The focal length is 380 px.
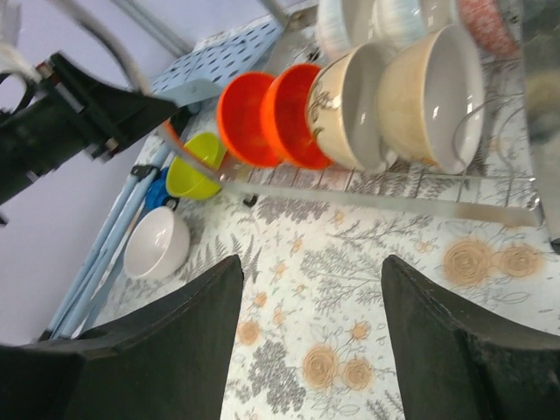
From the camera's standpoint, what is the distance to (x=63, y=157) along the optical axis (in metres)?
0.368

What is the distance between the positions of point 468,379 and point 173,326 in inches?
2.30

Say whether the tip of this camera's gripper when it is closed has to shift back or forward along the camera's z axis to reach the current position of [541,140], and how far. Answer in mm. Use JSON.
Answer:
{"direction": "forward", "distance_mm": 31}

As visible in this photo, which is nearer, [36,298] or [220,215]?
[220,215]

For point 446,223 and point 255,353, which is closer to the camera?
point 446,223

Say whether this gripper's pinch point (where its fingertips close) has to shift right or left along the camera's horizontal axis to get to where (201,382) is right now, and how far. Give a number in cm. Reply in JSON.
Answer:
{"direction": "left", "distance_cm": 3.2}

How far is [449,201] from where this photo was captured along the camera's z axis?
13.19 inches

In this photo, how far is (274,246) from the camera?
1.565 ft

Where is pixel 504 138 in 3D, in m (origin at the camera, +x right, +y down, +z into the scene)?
(0.216, -0.069, 0.345)

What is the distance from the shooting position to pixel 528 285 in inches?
11.05

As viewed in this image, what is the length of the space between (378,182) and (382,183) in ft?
0.048

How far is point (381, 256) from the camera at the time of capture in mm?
375

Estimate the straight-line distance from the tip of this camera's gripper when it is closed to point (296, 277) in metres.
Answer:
0.291

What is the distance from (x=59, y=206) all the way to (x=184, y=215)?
0.339 m

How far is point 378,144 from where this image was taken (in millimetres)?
337

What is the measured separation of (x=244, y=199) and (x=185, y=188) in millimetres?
124

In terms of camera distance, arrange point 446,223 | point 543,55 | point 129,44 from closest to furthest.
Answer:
point 543,55 < point 446,223 < point 129,44

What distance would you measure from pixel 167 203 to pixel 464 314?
2.027 ft

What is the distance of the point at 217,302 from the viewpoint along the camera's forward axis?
111mm

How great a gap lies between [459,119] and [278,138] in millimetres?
157

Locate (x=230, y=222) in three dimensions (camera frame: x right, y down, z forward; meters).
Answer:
(-0.070, 0.018, 0.553)

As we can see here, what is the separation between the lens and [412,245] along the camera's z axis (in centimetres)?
35.9

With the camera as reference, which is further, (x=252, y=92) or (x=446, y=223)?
(x=252, y=92)

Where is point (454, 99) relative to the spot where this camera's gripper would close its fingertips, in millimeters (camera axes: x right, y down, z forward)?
(123, -106, 134)

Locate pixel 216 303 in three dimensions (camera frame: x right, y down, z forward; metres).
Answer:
(-0.018, 0.027, 0.111)

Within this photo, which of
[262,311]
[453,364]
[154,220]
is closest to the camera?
[453,364]

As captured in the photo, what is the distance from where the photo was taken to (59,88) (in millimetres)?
353
